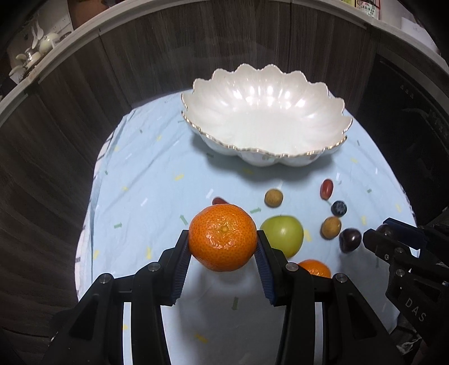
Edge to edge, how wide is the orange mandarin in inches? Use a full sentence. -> To grasp the orange mandarin, the gripper must open about 1.7 inches.
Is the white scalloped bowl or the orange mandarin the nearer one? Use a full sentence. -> In this photo, of the white scalloped bowl and the orange mandarin, the one closer to the camera is the orange mandarin.
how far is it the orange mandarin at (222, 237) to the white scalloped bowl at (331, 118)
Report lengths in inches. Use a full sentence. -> From the orange mandarin to the white scalloped bowl it is 11.6 inches.
